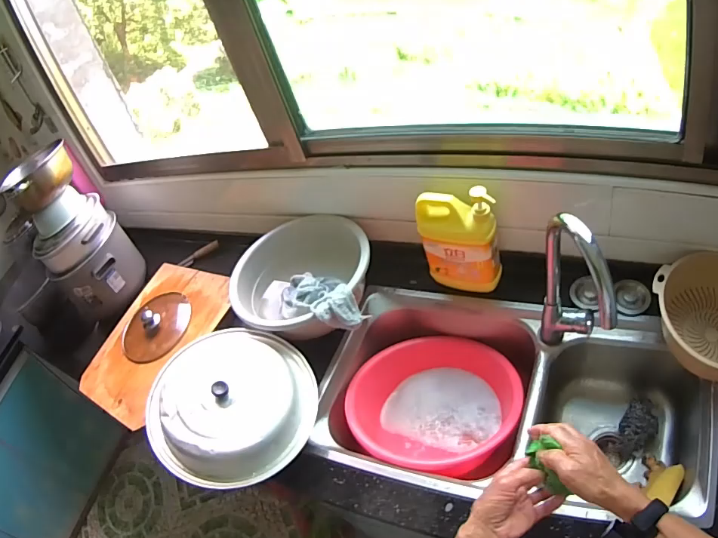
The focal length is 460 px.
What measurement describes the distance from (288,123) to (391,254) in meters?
0.871

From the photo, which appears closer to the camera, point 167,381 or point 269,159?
point 167,381

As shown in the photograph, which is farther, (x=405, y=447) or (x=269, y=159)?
(x=269, y=159)

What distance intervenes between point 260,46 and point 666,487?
1101 millimetres

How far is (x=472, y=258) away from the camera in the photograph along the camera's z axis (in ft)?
2.805

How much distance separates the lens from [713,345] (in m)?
0.661

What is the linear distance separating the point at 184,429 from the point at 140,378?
340 mm

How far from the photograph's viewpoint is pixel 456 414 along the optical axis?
3.037ft

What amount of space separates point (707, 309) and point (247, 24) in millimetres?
1050

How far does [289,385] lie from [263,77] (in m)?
0.603

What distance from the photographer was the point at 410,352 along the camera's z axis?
36.28 inches

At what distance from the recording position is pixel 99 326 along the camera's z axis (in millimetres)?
1464

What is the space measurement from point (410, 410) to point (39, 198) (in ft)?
3.415

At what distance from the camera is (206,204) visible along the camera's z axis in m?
1.250

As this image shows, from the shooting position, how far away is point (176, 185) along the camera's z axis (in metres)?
1.278

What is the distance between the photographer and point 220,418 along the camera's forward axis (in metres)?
0.748

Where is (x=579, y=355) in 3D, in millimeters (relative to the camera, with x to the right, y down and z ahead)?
(460, 183, 880)

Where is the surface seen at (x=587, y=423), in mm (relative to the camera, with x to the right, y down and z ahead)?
(472, 325, 842)

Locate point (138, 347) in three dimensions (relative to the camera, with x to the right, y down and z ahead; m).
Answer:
(-0.554, 0.196, 1.056)

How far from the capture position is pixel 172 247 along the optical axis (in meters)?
1.353
